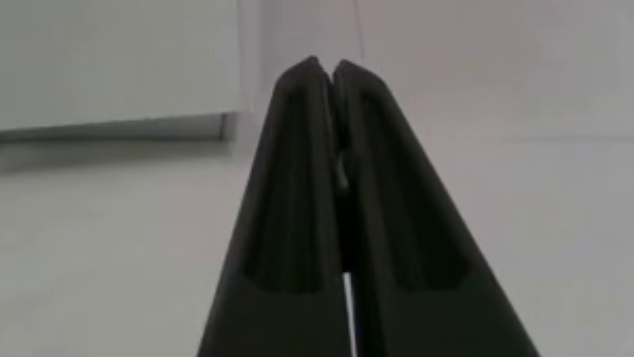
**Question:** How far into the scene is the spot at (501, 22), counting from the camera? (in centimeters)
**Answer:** 107.7 cm

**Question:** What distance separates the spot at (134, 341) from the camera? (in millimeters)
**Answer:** 760 mm

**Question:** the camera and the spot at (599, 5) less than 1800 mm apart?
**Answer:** Yes

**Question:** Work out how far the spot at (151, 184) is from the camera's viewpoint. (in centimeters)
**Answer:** 86.9 cm

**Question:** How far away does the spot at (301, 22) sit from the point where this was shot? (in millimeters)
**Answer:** 1072 mm

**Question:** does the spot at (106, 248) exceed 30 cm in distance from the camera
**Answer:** Yes

